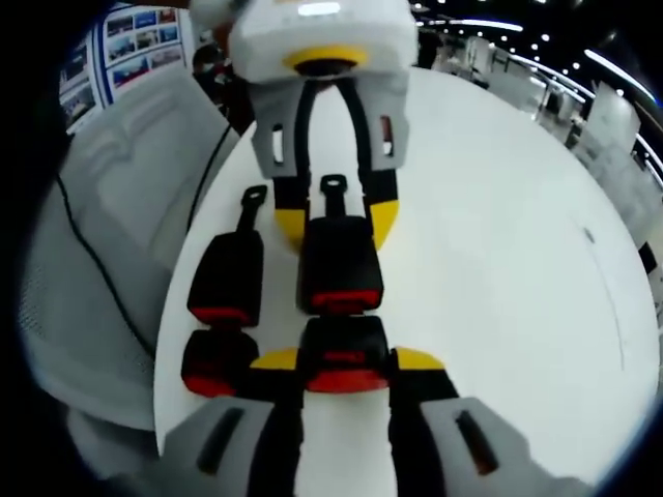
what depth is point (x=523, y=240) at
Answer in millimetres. 187 millimetres
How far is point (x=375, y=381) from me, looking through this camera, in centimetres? 10.8 centimetres
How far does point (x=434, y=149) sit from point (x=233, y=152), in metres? 0.316 metres
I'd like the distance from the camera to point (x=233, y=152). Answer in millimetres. 298 millimetres
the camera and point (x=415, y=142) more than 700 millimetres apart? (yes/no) no
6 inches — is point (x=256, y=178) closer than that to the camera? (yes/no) no
